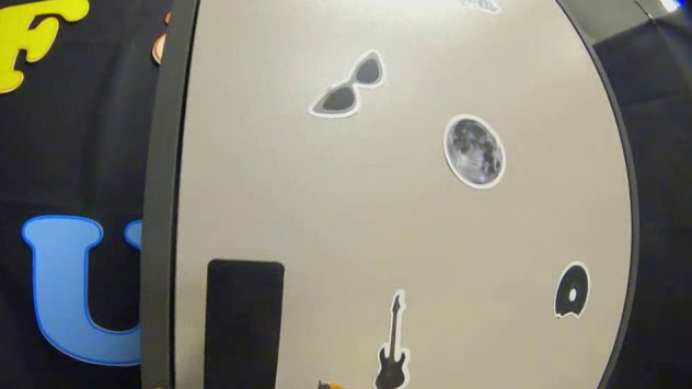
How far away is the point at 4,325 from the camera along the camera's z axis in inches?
14.94

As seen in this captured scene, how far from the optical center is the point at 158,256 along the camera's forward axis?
0.16m

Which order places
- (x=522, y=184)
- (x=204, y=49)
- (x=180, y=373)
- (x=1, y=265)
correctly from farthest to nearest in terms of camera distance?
(x=1, y=265), (x=522, y=184), (x=204, y=49), (x=180, y=373)

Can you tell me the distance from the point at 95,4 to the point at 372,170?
84.7 cm

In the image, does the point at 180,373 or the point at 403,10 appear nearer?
the point at 180,373

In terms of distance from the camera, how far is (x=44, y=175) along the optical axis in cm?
47.3

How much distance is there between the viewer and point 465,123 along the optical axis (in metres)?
0.21

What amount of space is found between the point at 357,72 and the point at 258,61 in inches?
2.26

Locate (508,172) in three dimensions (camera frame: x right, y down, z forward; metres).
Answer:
(0.108, -0.018, 0.215)

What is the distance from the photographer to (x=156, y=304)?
0.15 m

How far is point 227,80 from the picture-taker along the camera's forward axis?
0.18 meters

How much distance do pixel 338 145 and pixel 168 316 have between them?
0.450ft

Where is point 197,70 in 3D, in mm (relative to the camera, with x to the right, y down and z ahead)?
(-79, -83, 177)

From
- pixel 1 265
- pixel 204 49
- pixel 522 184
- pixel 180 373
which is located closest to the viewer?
pixel 180 373

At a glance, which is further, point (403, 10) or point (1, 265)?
point (1, 265)

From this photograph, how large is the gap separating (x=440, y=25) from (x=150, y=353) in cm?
30.4

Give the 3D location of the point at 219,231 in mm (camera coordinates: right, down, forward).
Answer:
(-62, 21, 165)

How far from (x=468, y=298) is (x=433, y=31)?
0.647ft

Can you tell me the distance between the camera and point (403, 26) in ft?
0.71

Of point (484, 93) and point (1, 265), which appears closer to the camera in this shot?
point (484, 93)

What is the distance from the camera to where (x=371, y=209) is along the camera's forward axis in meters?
0.19

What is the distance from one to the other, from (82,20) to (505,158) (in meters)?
0.86

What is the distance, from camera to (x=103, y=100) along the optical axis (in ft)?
1.79
